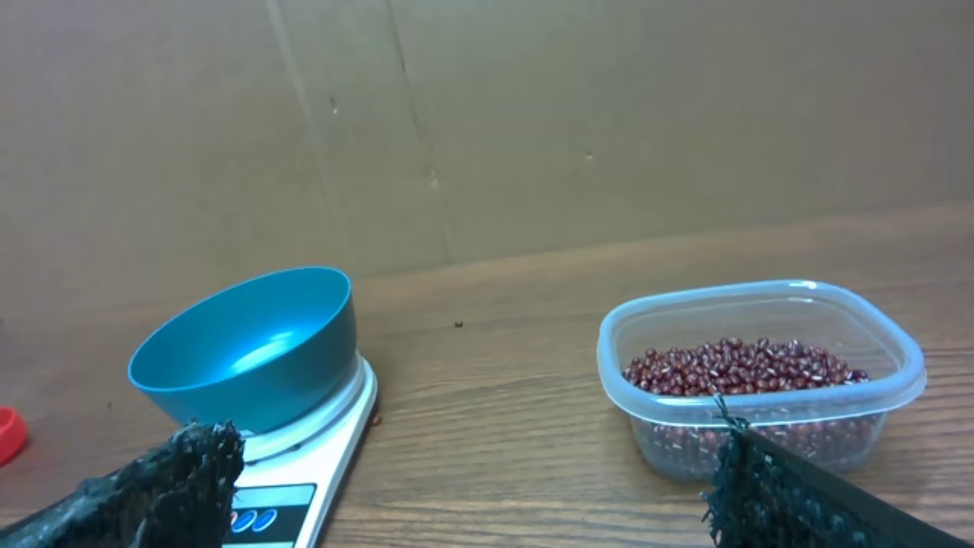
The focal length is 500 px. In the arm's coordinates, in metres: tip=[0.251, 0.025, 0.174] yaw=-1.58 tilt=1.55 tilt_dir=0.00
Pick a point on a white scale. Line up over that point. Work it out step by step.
White scale: pixel (299, 455)
Going straight down, the gripper lands: below the image
Offset right in the image ≈ -0.168 m
Offset up in the image ≈ 0.184 m
Image right, in the arm's axes = (cos(yaw), sin(yaw)) = (cos(-1.58), sin(-1.58)) = (-0.009, -1.000)
Image up, in the arm's axes = (-sin(yaw), cos(yaw)) = (1.000, -0.009)
Move = offset right × image right + offset up × image up = -0.168 × (-0.009, -1.000) + 0.184 × (1.000, -0.009) = (0.186, 0.166) m
New position = tip + move = (0.251, 0.025) + (0.186, 0.166) = (0.437, 0.191) m
Distance to move = √(0.186² + 0.166²) = 0.249 m
Lined up already (within 0.02 m)? 0.249 ≥ 0.02, so no
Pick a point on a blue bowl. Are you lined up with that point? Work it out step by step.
Blue bowl: pixel (248, 382)
Going straight down, the gripper lands: below the image
Offset right in the image ≈ -0.174 m
Offset up in the image ≈ 0.180 m
Image right, in the arm's axes = (cos(yaw), sin(yaw)) = (cos(-1.58), sin(-1.58)) = (-0.009, -1.000)
Image up, in the arm's axes = (-sin(yaw), cos(yaw)) = (1.000, -0.009)
Move = offset right × image right + offset up × image up = -0.174 × (-0.009, -1.000) + 0.180 × (1.000, -0.009) = (0.182, 0.172) m
New position = tip + move = (0.251, 0.025) + (0.182, 0.172) = (0.433, 0.197) m
Distance to move = √(0.182² + 0.172²) = 0.250 m
Lined up (within 0.02 m)? 0.250 ≥ 0.02, so no
